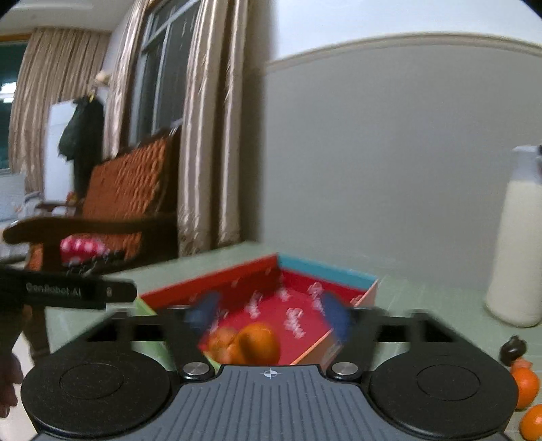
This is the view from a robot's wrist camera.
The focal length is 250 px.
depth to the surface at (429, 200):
432 mm
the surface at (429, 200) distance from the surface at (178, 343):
516 mm
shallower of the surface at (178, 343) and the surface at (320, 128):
the surface at (178, 343)
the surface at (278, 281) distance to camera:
397 mm
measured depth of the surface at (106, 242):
1001 mm
